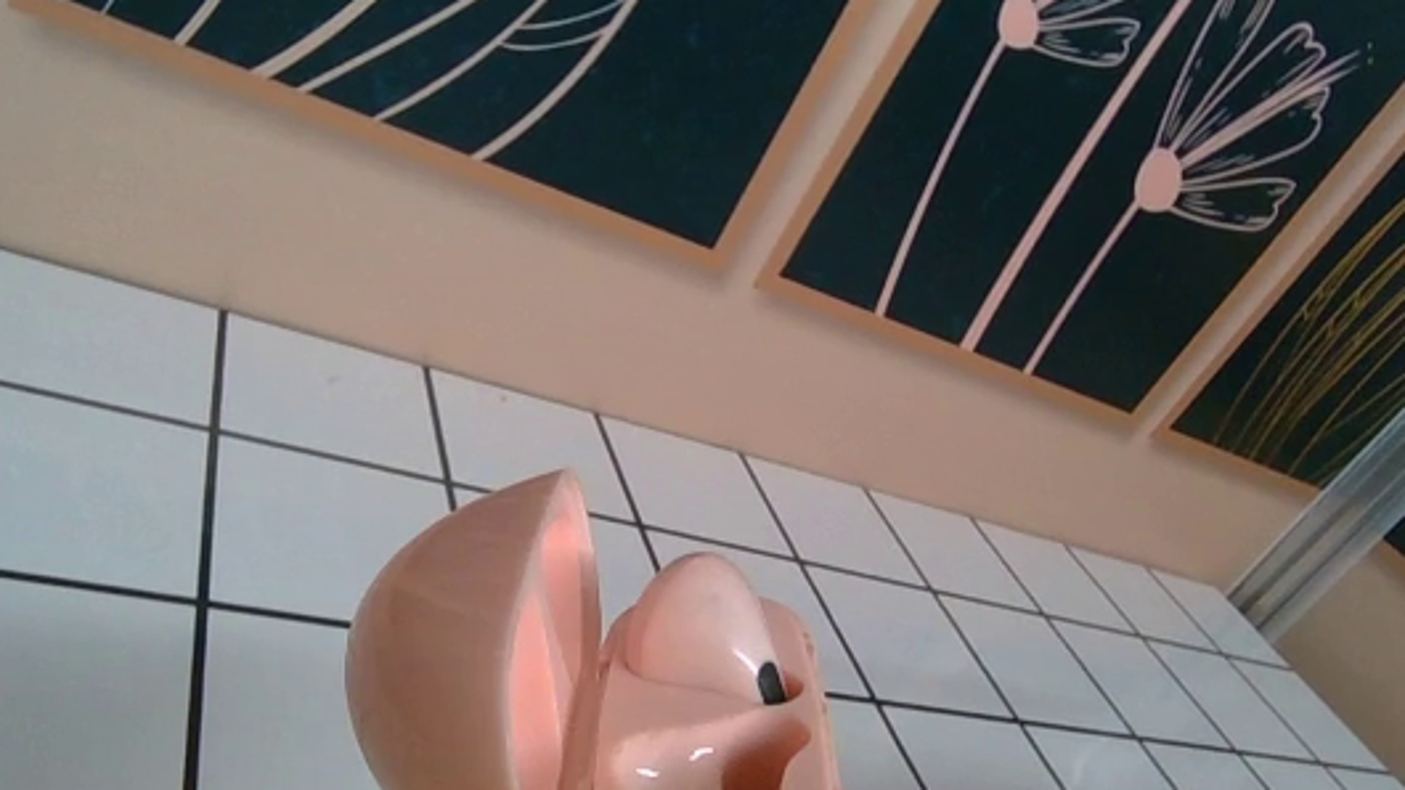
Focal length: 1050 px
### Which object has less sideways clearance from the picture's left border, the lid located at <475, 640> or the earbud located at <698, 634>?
the lid

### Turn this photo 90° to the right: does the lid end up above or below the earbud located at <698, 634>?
above

